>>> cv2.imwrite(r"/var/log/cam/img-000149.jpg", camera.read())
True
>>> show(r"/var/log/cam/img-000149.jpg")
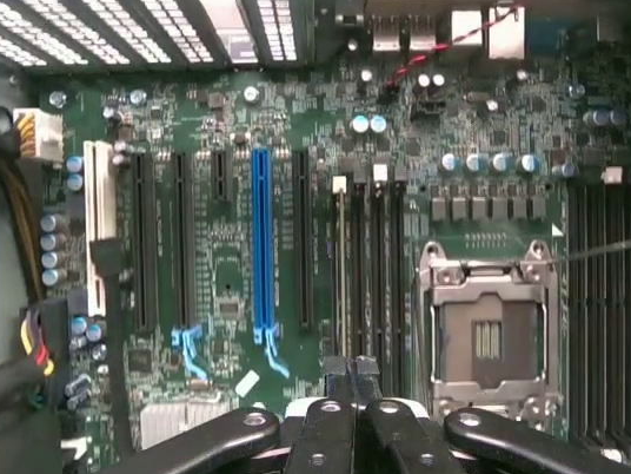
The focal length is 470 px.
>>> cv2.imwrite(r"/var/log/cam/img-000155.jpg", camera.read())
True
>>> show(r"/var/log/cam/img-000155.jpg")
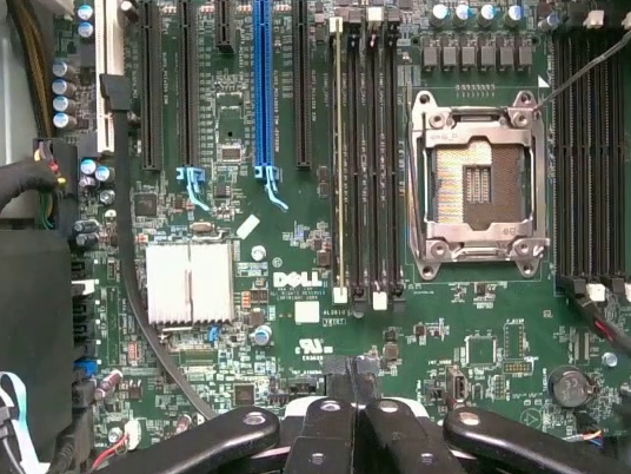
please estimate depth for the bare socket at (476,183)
25 centimeters
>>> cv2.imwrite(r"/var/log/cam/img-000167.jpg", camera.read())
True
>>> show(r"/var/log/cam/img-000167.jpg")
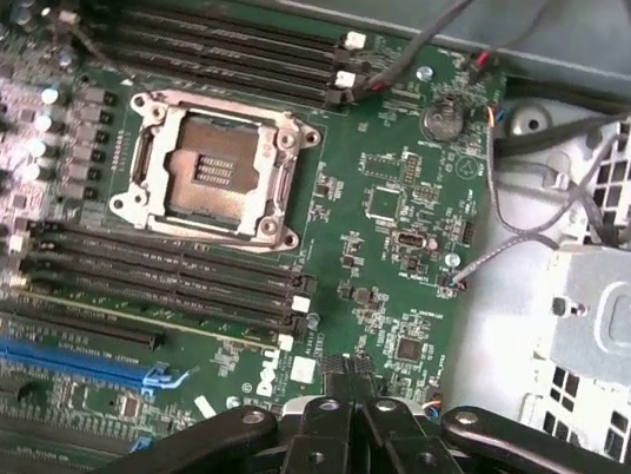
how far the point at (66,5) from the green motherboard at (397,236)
21 centimeters
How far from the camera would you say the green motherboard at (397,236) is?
25 centimeters
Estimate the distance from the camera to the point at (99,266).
25 centimeters
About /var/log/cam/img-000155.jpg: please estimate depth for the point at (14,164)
20 centimeters
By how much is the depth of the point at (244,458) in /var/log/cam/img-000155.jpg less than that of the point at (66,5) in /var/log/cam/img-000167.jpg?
14 centimeters
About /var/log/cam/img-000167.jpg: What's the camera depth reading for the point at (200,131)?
25 centimeters
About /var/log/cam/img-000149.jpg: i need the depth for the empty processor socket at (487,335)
24 centimeters
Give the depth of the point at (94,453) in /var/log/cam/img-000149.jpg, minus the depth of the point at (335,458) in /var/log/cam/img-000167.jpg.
17 centimeters
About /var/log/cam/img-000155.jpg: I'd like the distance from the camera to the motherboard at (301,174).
26 centimeters
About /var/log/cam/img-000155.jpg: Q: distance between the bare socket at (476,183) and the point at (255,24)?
15 centimeters
